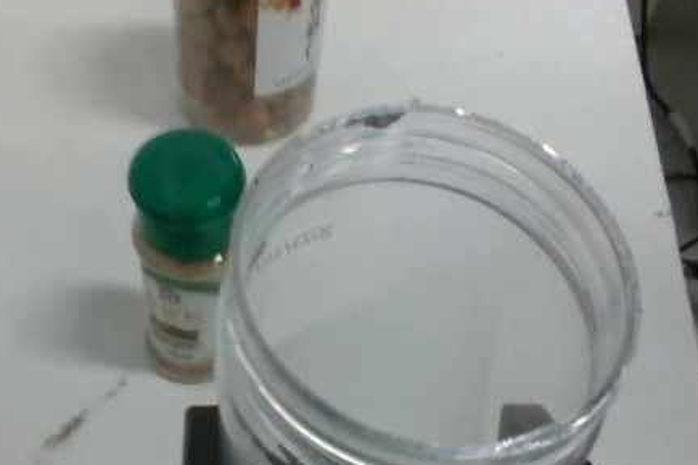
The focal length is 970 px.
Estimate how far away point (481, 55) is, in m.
0.461
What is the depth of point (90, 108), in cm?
44.6
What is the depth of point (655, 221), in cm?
40.8
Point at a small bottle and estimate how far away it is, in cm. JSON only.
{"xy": [187, 176], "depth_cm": 29.2}
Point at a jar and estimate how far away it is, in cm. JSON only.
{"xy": [248, 13], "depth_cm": 37.4}
